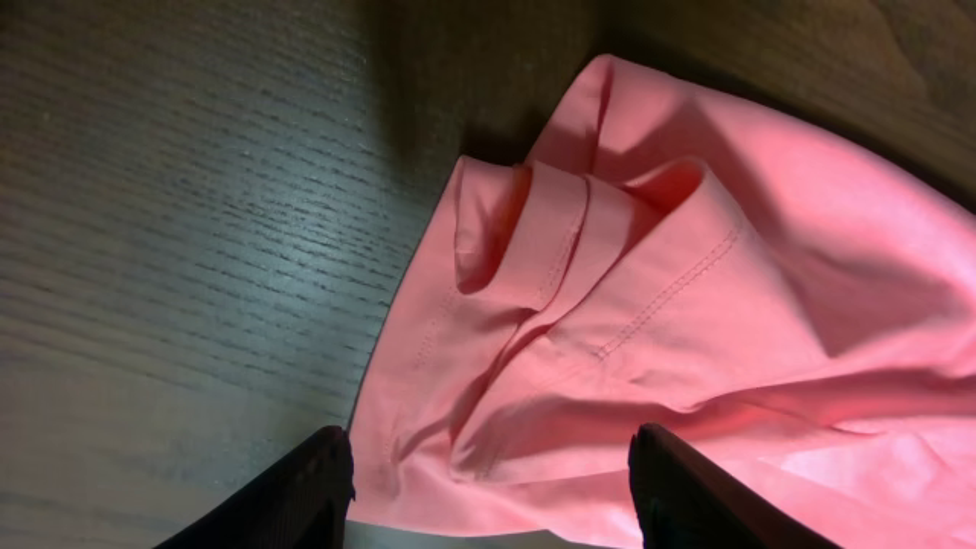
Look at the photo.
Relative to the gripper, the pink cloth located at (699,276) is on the right.
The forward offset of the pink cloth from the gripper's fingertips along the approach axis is 2.3 inches.
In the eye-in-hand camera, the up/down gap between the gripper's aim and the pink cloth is 0.3 inches up.
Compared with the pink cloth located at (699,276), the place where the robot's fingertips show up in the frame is lower.
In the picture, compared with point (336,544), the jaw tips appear higher.
